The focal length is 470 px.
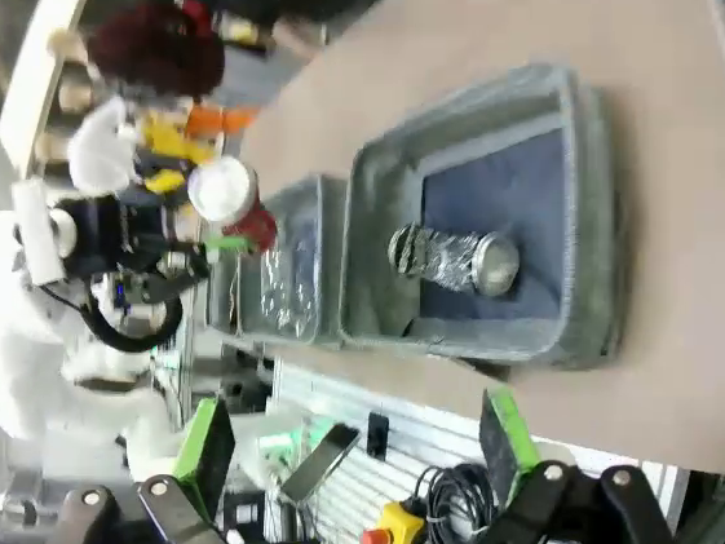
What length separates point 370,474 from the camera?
0.80 meters

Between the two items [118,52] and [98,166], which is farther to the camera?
[98,166]

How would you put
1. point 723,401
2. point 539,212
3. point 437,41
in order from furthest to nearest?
point 437,41 → point 539,212 → point 723,401

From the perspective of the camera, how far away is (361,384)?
62.0cm

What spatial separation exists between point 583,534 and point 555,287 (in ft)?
0.97

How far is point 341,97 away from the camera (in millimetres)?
755

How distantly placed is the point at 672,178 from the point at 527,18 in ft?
0.78

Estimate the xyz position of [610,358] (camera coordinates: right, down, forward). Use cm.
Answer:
(18.8, 6.4, 31.7)

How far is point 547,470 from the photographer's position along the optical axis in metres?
0.10

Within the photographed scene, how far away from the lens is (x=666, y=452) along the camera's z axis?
0.27 meters

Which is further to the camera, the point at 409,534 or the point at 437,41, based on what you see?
the point at 409,534

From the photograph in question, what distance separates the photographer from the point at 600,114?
299 millimetres

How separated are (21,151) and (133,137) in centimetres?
307.9

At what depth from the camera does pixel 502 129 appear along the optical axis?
0.42 meters

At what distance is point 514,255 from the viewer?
39.3cm

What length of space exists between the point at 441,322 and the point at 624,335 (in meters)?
0.20

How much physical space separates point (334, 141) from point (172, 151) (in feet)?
6.42

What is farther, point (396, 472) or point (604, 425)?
point (396, 472)

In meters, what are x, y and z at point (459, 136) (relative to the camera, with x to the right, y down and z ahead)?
(0.099, -0.138, 0.459)

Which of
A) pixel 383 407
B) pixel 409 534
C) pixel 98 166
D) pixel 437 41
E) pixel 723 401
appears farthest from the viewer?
pixel 98 166

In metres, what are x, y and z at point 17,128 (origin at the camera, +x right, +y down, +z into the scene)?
(-3.699, -1.582, 3.931)

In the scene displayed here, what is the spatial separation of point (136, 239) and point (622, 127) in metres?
0.42

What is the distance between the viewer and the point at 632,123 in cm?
31.7
